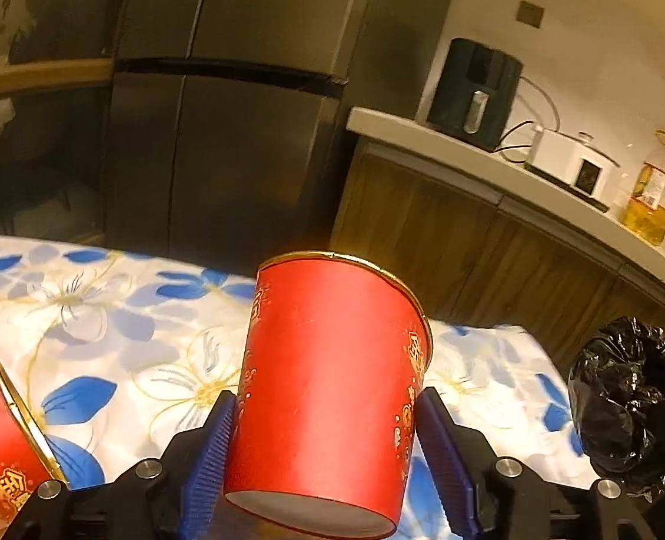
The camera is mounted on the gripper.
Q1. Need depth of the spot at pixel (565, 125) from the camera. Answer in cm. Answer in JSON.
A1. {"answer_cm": 95.2}

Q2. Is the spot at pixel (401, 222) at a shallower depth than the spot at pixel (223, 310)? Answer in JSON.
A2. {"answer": false}

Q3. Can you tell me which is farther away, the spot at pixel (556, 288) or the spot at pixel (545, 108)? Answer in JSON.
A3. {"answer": "spot at pixel (545, 108)"}

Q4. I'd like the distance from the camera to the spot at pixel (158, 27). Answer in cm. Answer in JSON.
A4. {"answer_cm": 68.4}

